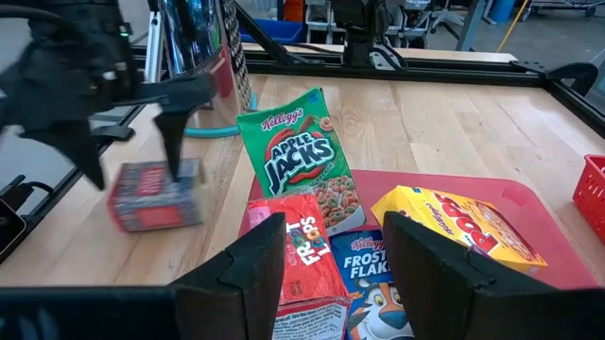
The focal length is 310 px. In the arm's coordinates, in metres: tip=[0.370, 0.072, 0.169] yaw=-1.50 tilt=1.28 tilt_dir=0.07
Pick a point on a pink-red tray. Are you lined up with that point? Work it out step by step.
Pink-red tray: pixel (529, 204)
Going straight down, the gripper lands at: (326, 301)
Offset right in the picture ≈ 0.190 m
Offset up in the picture ≈ 0.122 m
Picture right, in the arm's axes = (cos(yaw), sin(yaw)) = (cos(-1.50), sin(-1.50)) = (0.071, -0.997)
Picture up, in the arm's axes = (-sin(yaw), cos(yaw)) = (0.997, 0.071)
Move = offset right × picture right + offset up × picture up = 0.190 × (0.071, -0.997) + 0.122 × (0.997, 0.071) = (0.135, -0.181) m
Target = tip + move = (0.370, 0.072) + (0.135, -0.181) = (0.505, -0.109) m
Length of the move = √(0.135² + (-0.181)²) = 0.226 m
Lined up (within 0.02 m)? 0.226 ≥ 0.02, so no
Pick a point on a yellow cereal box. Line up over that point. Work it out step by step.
Yellow cereal box: pixel (464, 227)
Going straight down, the gripper lands at: (326, 301)
Offset right in the picture ≈ 0.111 m
Offset up in the picture ≈ 0.083 m
Picture right, in the arm's axes = (cos(yaw), sin(yaw)) = (cos(-1.50), sin(-1.50)) = (0.071, -0.997)
Picture up, in the arm's axes = (-sin(yaw), cos(yaw)) = (0.997, 0.071)
Move = offset right × picture right + offset up × picture up = 0.111 × (0.071, -0.997) + 0.083 × (0.997, 0.071) = (0.091, -0.105) m
Target = tip + move = (0.370, 0.072) + (0.091, -0.105) = (0.461, -0.033) m
Length of the move = √(0.091² + (-0.105)²) = 0.139 m
Lined up to begin with (within 0.02 m)? 0.139 ≥ 0.02, so no
